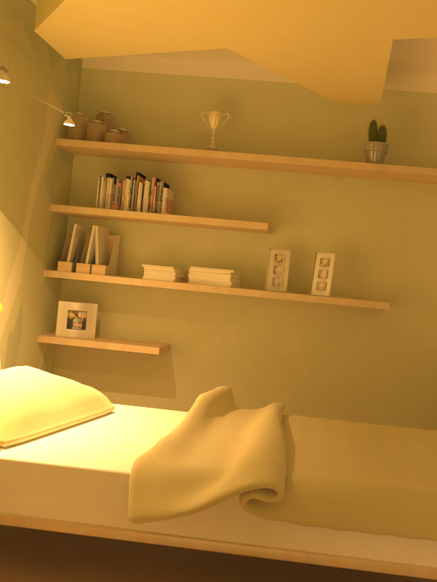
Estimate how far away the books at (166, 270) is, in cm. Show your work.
Edge pixels: (143, 267), (184, 272)
Real size: about 26.1 cm
Size in the image = sqrt((184 - 143)^2 + (272 - 267)^2) = 41 px
Focal length: about 670 px
Depth = focal length * real size / size in the image = 670 * 26.1 / 41 = 426.5 cm
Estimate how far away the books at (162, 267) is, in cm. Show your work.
Edge pixels: (143, 267), (180, 268)
Real size: about 22.9 cm
Size in the image = sqrt((180 - 143)^2 + (268 - 267)^2) = 37 px
Depth = focal length * real size / size in the image = 670 * 22.9 / 37 = 414.7 cm
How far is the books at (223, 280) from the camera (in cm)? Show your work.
Edge pixels: (189, 279), (240, 280)
Real size: about 31.5 cm
Size in the image = sqrt((240 - 189)^2 + (280 - 279)^2) = 51 px
Depth = focal length * real size / size in the image = 670 * 31.5 / 51 = 413.8 cm
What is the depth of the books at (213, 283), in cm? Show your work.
Edge pixels: (187, 283), (239, 283)
Real size: about 32.1 cm
Size in the image = 239 - 187 = 52 px
Depth = focal length * real size / size in the image = 670 * 32.1 / 52 = 413.6 cm
